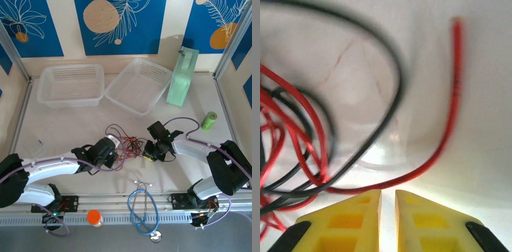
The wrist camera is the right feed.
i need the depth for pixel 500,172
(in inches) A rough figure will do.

About 3 inches.

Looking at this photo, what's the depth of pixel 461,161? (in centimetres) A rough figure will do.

About 8 centimetres.

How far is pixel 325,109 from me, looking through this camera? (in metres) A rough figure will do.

About 0.10 metres.

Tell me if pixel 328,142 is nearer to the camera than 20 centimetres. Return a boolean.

True

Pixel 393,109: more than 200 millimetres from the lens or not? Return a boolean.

False

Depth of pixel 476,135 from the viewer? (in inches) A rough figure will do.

About 3 inches.

